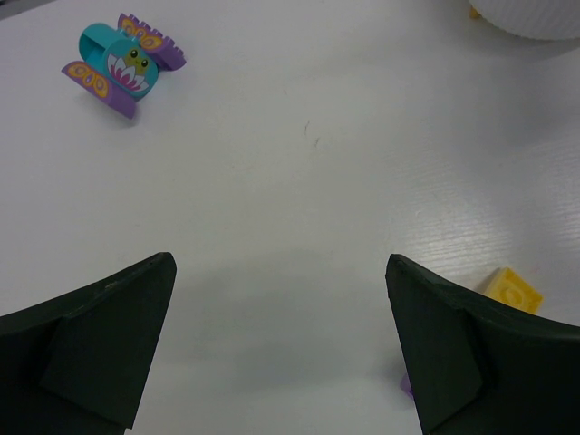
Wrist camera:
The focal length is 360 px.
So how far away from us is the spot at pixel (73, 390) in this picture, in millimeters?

About 83 mm.

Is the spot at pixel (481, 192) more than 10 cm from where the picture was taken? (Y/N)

Y

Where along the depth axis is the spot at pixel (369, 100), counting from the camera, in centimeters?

29.6 cm, roughly.

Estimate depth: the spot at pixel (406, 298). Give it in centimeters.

It's roughly 12.4 cm from the lens.

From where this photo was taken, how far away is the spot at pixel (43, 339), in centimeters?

I'd say 7.3 cm.

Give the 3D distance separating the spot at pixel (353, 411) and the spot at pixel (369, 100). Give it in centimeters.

Roughly 24.9 cm.

